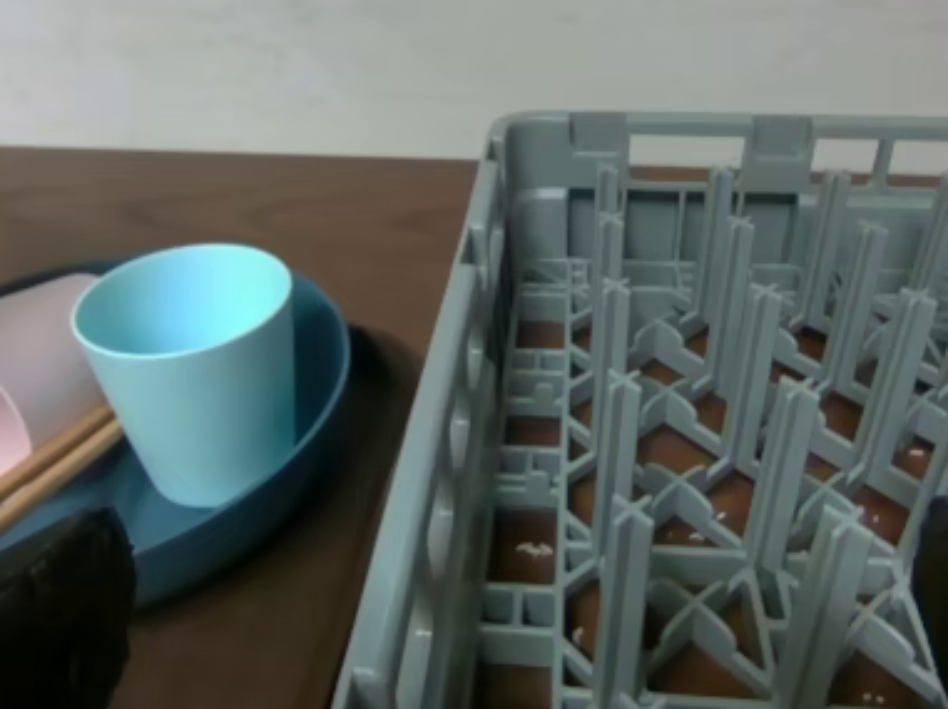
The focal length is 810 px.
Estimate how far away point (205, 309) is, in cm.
31.7
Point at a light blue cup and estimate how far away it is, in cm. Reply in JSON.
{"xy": [182, 314], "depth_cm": 31.6}
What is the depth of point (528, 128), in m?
0.321
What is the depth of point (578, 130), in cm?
32.1
